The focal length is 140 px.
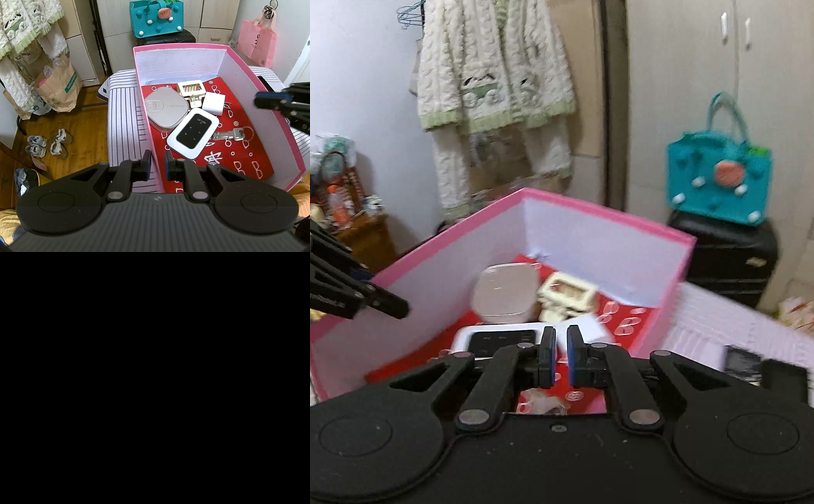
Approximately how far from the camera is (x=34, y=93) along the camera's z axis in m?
0.72

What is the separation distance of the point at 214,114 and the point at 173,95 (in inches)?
3.52

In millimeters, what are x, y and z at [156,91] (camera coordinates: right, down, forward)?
(2, -53, 267)

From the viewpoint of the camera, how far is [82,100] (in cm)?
118.4

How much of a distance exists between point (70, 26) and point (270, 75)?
121.2cm

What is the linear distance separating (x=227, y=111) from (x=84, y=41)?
1093 millimetres

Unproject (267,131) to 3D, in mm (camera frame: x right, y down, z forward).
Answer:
(199, 21, 202)

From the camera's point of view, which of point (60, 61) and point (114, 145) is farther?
point (60, 61)

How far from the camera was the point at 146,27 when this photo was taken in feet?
2.27

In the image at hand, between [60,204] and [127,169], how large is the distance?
4.6cm

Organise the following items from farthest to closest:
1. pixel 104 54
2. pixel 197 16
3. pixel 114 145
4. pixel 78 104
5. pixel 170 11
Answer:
pixel 78 104 → pixel 104 54 → pixel 197 16 → pixel 170 11 → pixel 114 145

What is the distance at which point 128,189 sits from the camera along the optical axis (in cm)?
6.5

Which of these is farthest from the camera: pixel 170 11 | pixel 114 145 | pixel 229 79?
pixel 170 11

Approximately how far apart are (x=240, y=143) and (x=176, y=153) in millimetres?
122

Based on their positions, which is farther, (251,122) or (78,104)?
(78,104)

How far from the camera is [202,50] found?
267 mm

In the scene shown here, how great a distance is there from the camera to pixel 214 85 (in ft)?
1.02

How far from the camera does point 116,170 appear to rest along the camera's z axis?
0.09 m

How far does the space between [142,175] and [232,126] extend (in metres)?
0.22

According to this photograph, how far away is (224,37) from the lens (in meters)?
1.04

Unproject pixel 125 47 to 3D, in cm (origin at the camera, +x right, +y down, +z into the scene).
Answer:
(-21.3, -51.5, 92.3)

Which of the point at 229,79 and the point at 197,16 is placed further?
the point at 197,16

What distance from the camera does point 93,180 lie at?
0.226 feet
